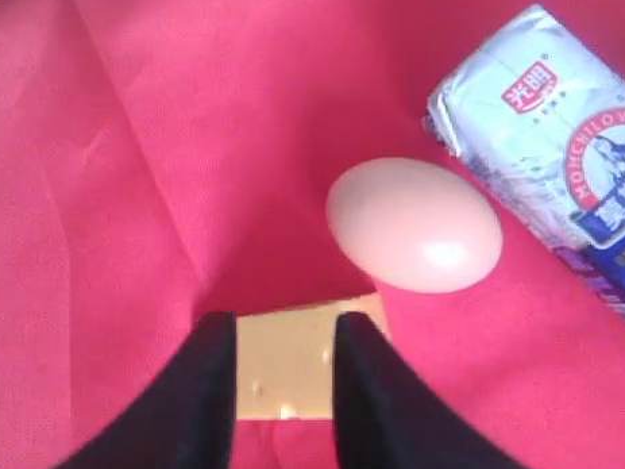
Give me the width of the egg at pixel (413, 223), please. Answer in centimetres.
5.9 centimetres
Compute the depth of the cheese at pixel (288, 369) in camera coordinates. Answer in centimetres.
21.1 centimetres
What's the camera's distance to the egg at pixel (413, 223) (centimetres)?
21.3 centimetres
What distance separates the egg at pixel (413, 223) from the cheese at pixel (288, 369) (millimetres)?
61 millimetres
